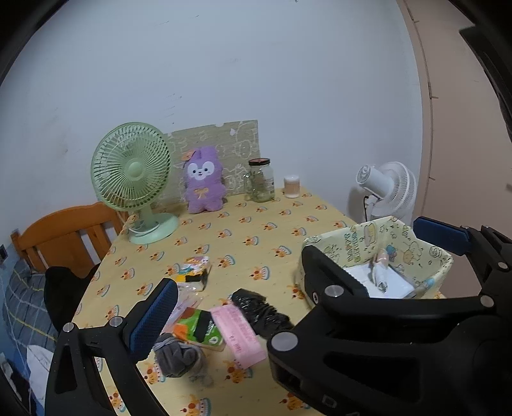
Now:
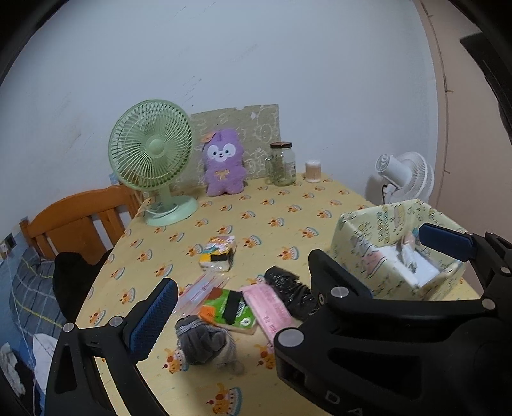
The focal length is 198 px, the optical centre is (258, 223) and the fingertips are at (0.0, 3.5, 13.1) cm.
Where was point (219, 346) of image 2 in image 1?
[190, 361]
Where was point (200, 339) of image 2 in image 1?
[173, 355]
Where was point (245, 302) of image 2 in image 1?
[213, 322]
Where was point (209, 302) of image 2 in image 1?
[182, 321]
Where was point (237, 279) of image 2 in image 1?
[210, 298]
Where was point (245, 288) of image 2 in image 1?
[214, 309]
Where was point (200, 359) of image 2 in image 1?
[173, 372]
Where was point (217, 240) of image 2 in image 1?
[192, 261]
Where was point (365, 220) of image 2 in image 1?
[331, 242]
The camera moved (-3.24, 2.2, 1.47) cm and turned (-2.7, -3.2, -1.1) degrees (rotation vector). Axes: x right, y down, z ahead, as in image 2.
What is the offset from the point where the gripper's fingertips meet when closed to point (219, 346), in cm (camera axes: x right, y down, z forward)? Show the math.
Match in image 1: (190, 361)
Lens distortion: too large to triangulate
Depth by eye ≈ 18.8 cm
Right of the camera ≈ -4.4 cm
Down from the camera ≈ 13.8 cm
Offset = (right, down, depth) − fingertips = (-4.4, 13.8, 18.8) − (0.0, 3.5, 13.1) = (-4.4, 10.3, 5.7) cm
If I closed now, would that point be between the fingertips? no
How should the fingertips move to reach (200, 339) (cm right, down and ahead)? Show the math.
Match in image 1: (173, 355)
Lens distortion: too large to triangulate
Depth by eye ≈ 18.4 cm
Right of the camera ≈ -6.4 cm
Down from the camera ≈ 12.8 cm
Offset = (right, down, depth) − fingertips = (-6.4, 12.8, 18.4) − (0.0, 3.5, 13.1) = (-6.4, 9.3, 5.3) cm
If I closed now, would that point be between the fingertips? no
